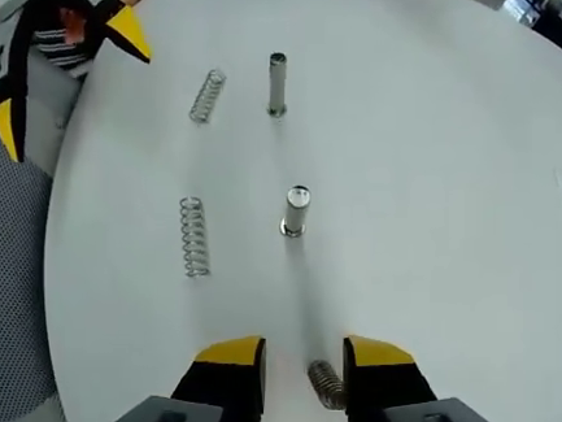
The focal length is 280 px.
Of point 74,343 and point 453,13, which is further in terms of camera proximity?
point 453,13

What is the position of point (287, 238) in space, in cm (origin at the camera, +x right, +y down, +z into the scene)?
(0.4, 1.8, 18.5)

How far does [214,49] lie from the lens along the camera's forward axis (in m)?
0.25

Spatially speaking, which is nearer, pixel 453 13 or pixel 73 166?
pixel 73 166

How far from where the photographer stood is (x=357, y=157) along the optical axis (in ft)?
0.68

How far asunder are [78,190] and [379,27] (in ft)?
1.24

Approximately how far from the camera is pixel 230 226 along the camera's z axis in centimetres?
18.7

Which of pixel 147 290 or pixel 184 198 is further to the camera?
pixel 184 198

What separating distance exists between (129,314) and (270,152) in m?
0.16

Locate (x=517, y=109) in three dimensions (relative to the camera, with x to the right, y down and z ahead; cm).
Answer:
(31.9, -14.4, 25.2)

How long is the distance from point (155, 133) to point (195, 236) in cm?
10.2

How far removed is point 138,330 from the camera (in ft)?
0.53

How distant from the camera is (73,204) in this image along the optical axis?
0.622 feet

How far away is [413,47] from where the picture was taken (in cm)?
26.8

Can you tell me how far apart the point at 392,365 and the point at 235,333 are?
114 millimetres

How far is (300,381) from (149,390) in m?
0.11

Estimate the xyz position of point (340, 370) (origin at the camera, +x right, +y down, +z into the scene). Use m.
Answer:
(0.038, 0.104, 0.155)

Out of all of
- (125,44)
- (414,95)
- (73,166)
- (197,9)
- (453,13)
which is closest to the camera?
(125,44)

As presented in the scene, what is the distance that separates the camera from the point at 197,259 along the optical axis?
7.03 inches

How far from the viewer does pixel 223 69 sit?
238 millimetres

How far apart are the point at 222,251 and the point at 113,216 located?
3.74 inches

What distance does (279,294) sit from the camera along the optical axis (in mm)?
172

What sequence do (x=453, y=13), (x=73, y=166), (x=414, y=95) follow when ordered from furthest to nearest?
(x=453, y=13) → (x=414, y=95) → (x=73, y=166)
